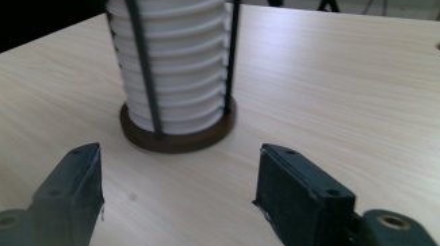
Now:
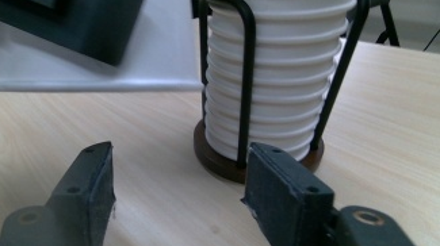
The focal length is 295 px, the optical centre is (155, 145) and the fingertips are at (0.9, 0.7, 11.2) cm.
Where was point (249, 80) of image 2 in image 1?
[145, 54]
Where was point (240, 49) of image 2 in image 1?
[130, 26]
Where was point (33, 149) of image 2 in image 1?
out of view
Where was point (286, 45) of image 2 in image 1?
[170, 17]
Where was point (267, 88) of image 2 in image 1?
[164, 60]
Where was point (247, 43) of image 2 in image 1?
[133, 20]
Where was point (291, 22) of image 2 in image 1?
out of view
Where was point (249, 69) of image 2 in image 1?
[142, 44]
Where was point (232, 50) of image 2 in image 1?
[125, 28]
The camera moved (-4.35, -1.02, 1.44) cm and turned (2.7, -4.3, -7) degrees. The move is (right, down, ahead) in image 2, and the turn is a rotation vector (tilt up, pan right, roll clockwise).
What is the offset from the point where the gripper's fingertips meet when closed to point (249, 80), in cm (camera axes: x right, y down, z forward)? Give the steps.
In image 1: (145, 54)
Lens distortion: small
With the camera's turn undone = (145, 54) rotated by (-2.7, 4.3, 7) degrees = (177, 70)
Shift in x = 177 − 249 = -72 px
Pixels from centre = 177 − 155 = 22 px
Depth = (focal length × move right − pixels from centre × move ahead) / shift = (295 × (-4.35) − 22 × 1.44) / (-72) = (-1283.25 − 31.68) / (-72) = -1314.93 / (-72) = 18.3 cm
Right of the camera = (x − centre x) × depth / focal length = (249 − 155) × 18.3 / 295 = 5.8 cm
Down from the camera = (y − centre y) × depth / focal length = (80 − 145) × 18.3 / 295 = -4.0 cm
From the fingertips = (right, down, depth) − fingertips = (5.8, -4.0, 18.3) − (0.9, 0.7, 11.2) = (4.9, -4.7, 7.1) cm
Between the fingers? no
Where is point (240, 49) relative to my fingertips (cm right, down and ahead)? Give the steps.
In image 1: (130, 26)
Lens distortion: small
With the camera's turn undone = (130, 26) rotated by (-2.7, 4.3, 7) degrees = (166, 41)
Shift in x = 166 − 240 = -74 px
Pixels from centre = 166 − 155 = 11 px
Depth = (focal length × move right − pixels from centre × move ahead) / shift = (295 × (-4.35) − 11 × 1.44) / (-74) = (-1283.25 − 15.84) / (-74) = -1299.09 / (-74) = 17.6 cm
Right of the camera = (x − centre x) × depth / focal length = (240 − 155) × 17.6 / 295 = 5.1 cm
Down from the camera = (y − centre y) × depth / focal length = (49 − 145) × 17.6 / 295 = -5.7 cm
From the fingertips = (right, down, depth) − fingertips = (5.1, -5.7, 17.6) − (0.9, 0.7, 11.2) = (4.2, -6.4, 6.4) cm
Between the fingers? no
